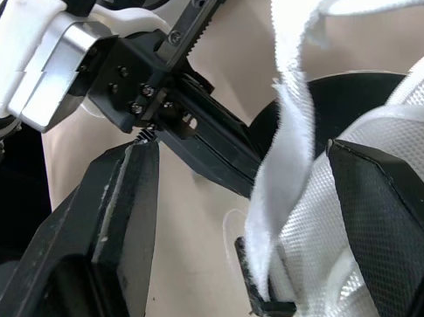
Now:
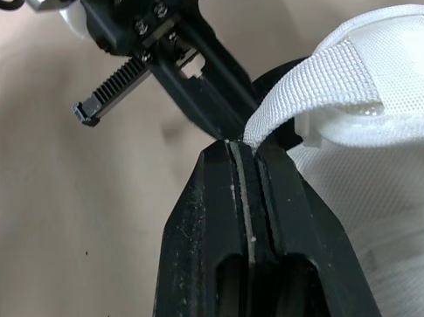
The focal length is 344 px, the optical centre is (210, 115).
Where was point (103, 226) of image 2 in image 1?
[162, 272]
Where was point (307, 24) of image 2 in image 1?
hidden
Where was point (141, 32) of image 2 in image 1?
[137, 112]
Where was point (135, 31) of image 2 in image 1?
[132, 113]
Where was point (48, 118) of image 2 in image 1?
hidden
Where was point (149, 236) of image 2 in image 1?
[199, 275]
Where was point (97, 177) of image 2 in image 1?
hidden
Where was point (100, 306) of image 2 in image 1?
out of view
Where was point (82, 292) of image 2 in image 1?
out of view
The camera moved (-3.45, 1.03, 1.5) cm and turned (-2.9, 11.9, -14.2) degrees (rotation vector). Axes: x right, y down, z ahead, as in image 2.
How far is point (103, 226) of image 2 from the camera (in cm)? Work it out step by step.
Match in image 1: (162, 272)
Lens distortion: small
Corrected for the turn = (162, 272) rotated by (2.9, -11.9, 14.2) degrees = (51, 235)
Shift in x = 51 - 103 = -52 px
Pixels from centre = 51 - 210 = -159 px
Depth = (focal length · move right - pixels from centre · move ahead) / shift = (344 · (-3.45) - (-159) · 1.5) / (-52) = (-1186.8 - (-238.5)) / (-52) = -948.3 / (-52) = 18.2 cm
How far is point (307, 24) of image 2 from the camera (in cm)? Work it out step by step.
Match in image 1: hidden, so can't triangulate
Estimated depth ≈ 18.0 cm
